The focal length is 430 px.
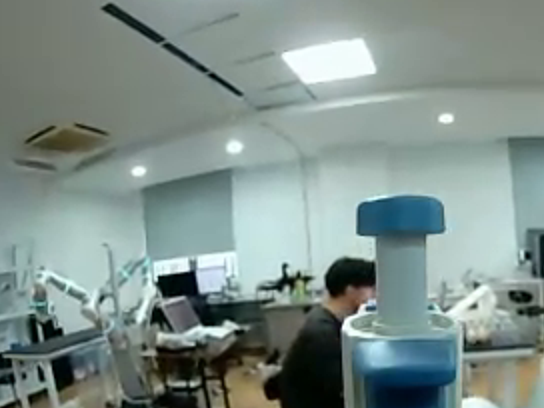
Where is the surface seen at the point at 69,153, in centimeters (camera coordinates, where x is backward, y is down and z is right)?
(-436.6, -67.1, -229.5)

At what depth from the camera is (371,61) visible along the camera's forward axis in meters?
3.028

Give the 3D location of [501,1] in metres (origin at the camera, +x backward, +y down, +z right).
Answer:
(-2.127, -1.330, 1.241)

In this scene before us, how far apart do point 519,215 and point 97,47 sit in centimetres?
479.3

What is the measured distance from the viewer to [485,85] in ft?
11.079

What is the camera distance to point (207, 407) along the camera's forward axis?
2789 mm

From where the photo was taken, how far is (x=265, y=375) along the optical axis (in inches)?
140.87

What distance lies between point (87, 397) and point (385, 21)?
411.7 centimetres

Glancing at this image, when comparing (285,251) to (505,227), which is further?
(285,251)

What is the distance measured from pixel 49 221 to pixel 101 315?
9.638 feet

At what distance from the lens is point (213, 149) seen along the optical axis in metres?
4.932

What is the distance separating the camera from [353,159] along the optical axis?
5.281 metres

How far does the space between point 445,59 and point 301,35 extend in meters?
1.172

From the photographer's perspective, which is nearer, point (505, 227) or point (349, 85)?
point (349, 85)

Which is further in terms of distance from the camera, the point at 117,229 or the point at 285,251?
the point at 117,229

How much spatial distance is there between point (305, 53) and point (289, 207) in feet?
9.583

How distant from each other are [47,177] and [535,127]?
583.0 centimetres

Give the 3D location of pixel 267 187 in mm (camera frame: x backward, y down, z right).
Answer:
(-5731, -228, -72)

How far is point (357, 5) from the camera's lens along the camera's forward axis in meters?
2.365

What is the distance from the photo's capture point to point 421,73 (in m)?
3.358

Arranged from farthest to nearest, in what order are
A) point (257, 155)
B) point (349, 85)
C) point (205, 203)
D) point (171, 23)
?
point (205, 203) → point (257, 155) → point (349, 85) → point (171, 23)

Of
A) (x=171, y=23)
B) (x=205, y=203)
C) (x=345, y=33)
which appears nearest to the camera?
(x=171, y=23)

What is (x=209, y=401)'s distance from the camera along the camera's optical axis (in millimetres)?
2823
